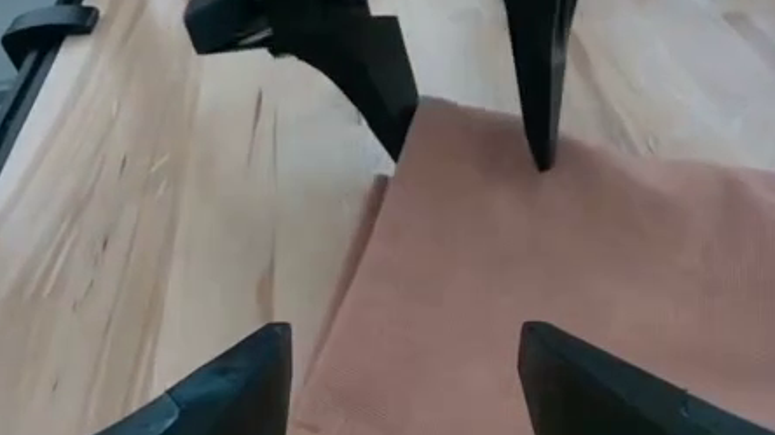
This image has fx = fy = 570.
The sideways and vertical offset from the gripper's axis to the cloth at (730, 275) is 0.132 metres to the right and 0.027 metres down.
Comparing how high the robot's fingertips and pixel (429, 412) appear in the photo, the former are higher.
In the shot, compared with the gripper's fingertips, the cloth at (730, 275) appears higher.
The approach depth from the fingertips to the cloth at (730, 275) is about 0.107 metres.
